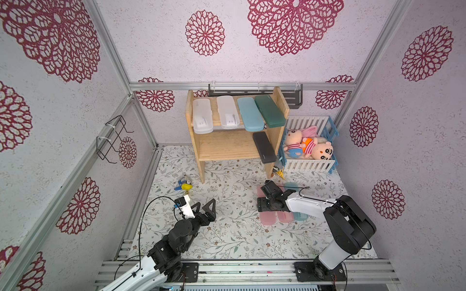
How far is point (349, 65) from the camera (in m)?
0.90
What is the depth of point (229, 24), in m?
0.76
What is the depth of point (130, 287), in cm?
50.3
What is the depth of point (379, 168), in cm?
83.6
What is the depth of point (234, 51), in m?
0.84
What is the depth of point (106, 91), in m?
0.80
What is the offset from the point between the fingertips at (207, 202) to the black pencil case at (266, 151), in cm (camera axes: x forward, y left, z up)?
12.0, -27.2, 22.0
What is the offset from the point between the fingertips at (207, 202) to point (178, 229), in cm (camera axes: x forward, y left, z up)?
-20.3, 6.4, -4.1
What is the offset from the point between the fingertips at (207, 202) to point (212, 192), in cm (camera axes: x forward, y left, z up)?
23.7, 0.3, -0.1
